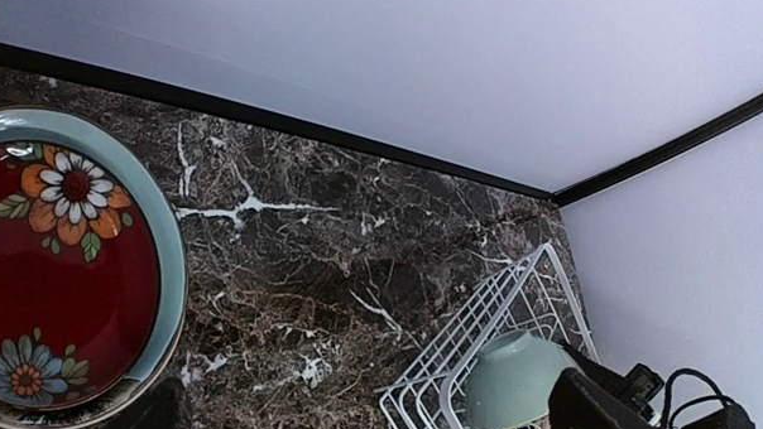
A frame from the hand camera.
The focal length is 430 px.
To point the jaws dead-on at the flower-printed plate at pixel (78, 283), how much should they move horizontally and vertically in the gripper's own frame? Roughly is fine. left: 17 cm, down: 6 cm
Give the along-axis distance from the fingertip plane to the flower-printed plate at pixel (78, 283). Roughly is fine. 11 cm
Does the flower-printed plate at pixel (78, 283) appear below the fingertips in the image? no
